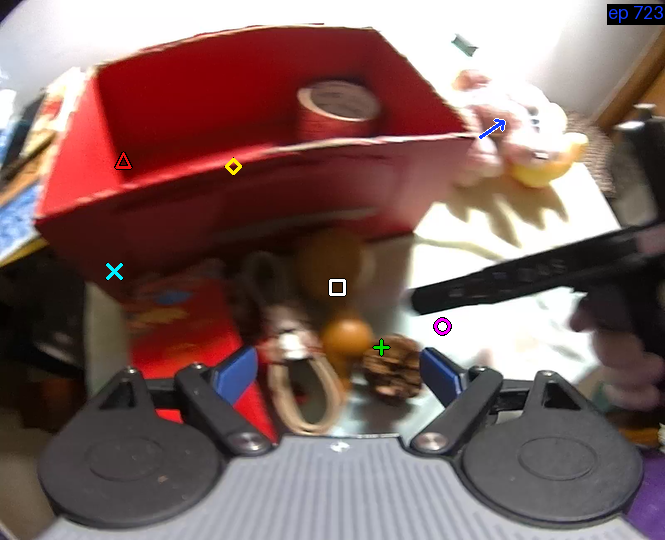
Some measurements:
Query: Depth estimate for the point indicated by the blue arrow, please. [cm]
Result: 27.6
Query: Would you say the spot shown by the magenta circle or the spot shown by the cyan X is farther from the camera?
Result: spot shown by the magenta circle
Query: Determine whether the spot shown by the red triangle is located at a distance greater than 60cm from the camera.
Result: No.
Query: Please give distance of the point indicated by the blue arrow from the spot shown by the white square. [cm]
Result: 26.1
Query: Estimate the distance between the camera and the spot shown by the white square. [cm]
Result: 21.1
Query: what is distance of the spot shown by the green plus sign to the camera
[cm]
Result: 21.7
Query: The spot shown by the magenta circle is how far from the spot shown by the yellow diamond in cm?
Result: 21.3
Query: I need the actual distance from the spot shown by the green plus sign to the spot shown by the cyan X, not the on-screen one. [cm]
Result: 19.9
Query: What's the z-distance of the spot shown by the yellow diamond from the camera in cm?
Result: 14.0
